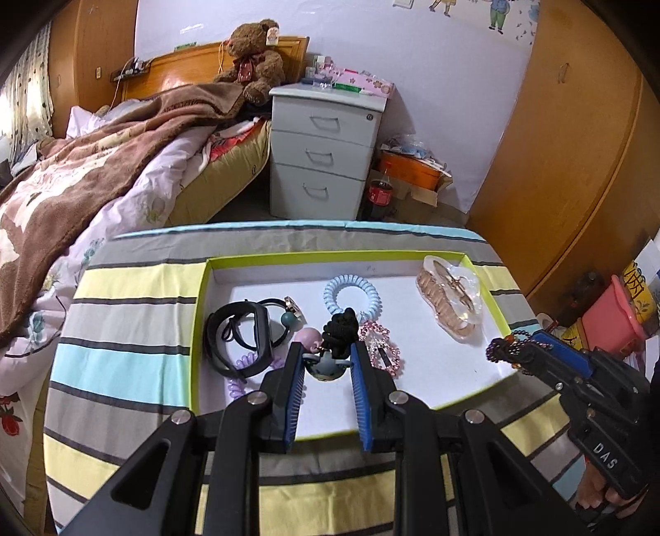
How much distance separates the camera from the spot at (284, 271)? 237mm
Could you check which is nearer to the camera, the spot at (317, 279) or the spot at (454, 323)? the spot at (454, 323)
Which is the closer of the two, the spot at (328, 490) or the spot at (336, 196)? the spot at (328, 490)
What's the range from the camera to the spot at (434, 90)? 888mm
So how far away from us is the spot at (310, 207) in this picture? 1043mm
